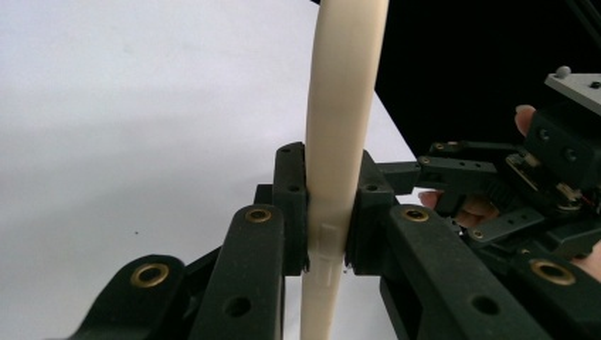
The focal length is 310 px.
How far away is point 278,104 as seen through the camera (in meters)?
0.33

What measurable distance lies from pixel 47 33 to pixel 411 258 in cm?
24.9

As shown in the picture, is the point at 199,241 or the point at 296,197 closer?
the point at 296,197

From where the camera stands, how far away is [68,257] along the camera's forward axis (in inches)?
5.97

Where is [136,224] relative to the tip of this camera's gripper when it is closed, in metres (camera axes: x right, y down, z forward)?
(-0.106, 0.030, 0.069)

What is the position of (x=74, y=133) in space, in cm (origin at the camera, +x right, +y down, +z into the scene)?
(-13.2, -2.1, 17.9)

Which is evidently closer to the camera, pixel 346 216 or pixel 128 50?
pixel 346 216

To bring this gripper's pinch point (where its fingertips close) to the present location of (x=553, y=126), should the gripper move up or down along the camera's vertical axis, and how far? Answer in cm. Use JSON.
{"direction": "up", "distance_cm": 2.5}

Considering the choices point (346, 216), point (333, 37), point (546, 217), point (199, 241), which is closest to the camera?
point (333, 37)

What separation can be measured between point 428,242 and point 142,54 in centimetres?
25.2

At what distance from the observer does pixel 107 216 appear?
0.562ft

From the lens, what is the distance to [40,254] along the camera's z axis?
0.475 feet

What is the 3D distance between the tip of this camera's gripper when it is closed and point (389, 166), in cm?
9.6

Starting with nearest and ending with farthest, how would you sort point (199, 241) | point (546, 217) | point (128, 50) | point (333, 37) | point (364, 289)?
point (333, 37)
point (546, 217)
point (199, 241)
point (128, 50)
point (364, 289)

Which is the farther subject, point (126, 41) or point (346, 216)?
point (126, 41)

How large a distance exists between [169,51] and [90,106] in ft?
0.30

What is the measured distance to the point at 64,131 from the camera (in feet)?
0.58

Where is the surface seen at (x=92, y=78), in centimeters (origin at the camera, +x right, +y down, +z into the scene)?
(-13.7, -6.0, 20.1)

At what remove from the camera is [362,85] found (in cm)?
6.6

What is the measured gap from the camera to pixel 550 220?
16.3 cm

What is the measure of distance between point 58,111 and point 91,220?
0.226 feet

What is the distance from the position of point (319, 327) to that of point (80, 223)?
0.14 meters

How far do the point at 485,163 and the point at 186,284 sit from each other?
202 millimetres

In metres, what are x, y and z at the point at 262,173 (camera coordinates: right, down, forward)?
(-0.033, 0.003, 0.270)

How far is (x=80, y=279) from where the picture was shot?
0.494ft

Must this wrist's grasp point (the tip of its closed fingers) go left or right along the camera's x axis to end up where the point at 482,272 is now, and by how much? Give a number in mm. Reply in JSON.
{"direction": "right", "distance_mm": 22}

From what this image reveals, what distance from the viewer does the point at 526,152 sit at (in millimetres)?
196
